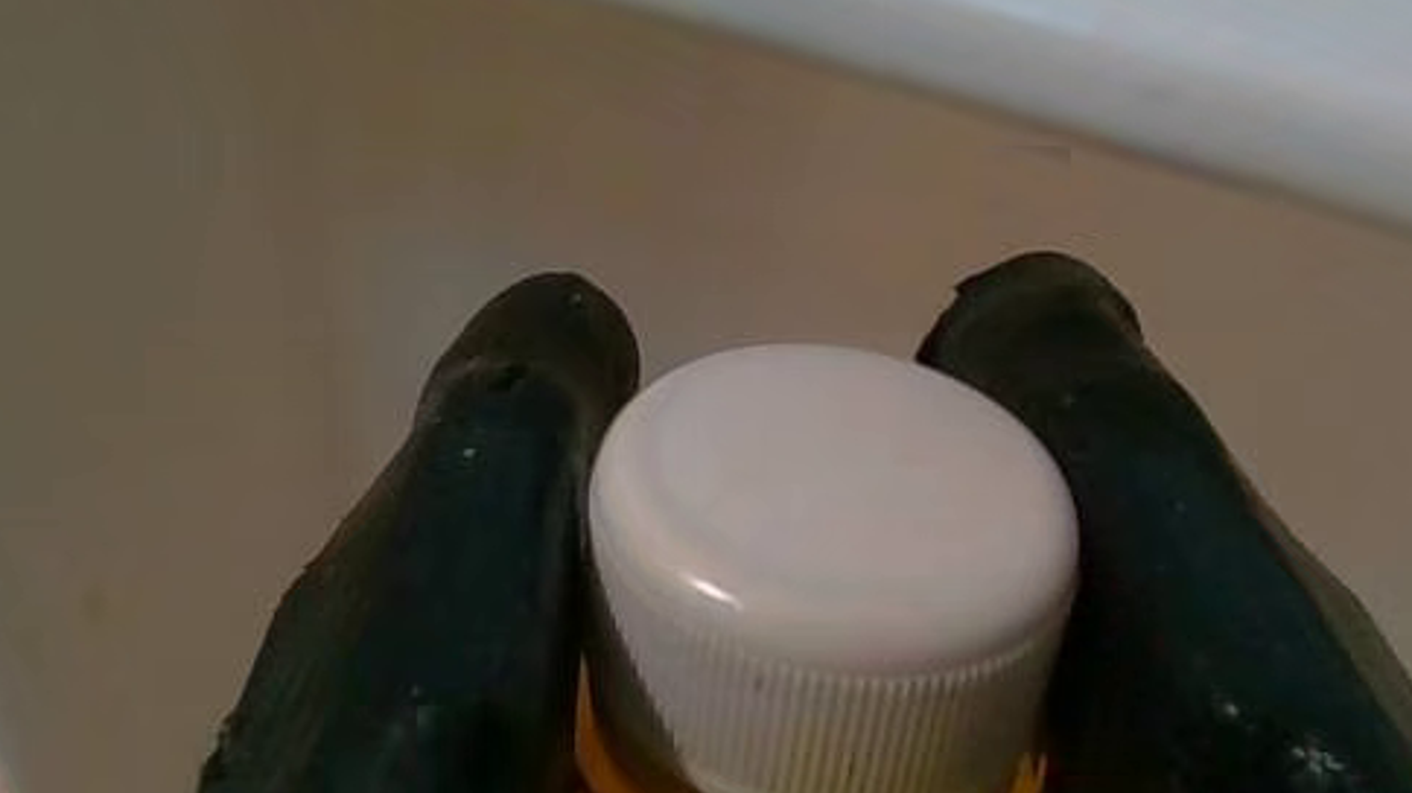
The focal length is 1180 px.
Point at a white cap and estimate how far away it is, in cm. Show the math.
Position in the image: (835, 540)
Opposite edges: (593, 543), (1047, 664)
Span in pixels = √((1047 − 593)² + (664 − 543)²) = 470 px
True span ≈ 2.5 cm
Depth = focal length × true span ÷ span in pixels = 1180 × 2.5 ÷ 470 = 6.3 cm
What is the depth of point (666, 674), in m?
0.061
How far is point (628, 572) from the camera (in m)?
0.062
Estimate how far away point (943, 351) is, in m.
0.090
